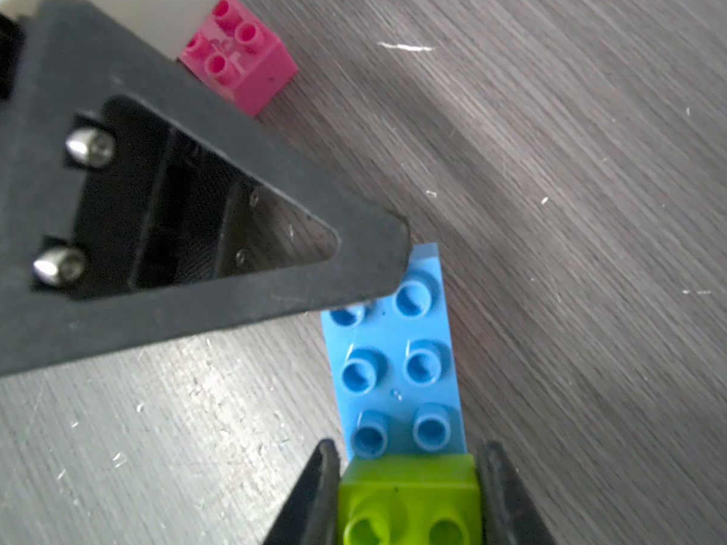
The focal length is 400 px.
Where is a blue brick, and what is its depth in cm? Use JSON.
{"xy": [388, 338], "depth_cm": 10.5}
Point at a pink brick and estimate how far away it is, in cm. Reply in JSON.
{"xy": [237, 56], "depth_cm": 15.3}
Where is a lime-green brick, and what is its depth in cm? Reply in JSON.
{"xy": [409, 498], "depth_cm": 8.2}
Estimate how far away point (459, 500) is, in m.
0.082
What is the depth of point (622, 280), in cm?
14.0
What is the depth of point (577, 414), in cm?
13.3
